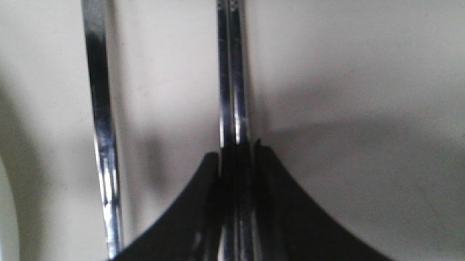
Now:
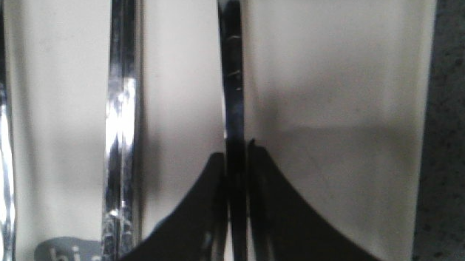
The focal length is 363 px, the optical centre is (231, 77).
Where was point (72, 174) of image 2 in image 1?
hidden
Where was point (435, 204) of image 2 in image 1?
out of view
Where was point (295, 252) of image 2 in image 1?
on the gripper
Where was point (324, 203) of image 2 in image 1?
[436, 234]
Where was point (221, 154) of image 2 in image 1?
on the gripper
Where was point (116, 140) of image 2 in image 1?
hidden
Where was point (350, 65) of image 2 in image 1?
[454, 90]
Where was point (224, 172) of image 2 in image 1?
on the gripper
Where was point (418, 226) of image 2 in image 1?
out of view
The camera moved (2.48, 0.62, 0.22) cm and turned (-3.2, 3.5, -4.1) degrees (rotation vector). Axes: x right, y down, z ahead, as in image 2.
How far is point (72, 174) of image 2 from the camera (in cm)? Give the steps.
Same point in image 1: hidden, so can't triangulate
Depth ≈ 13.0 cm
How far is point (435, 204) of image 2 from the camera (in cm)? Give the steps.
Same point in image 1: out of view, so can't triangulate
Depth ≈ 12.6 cm
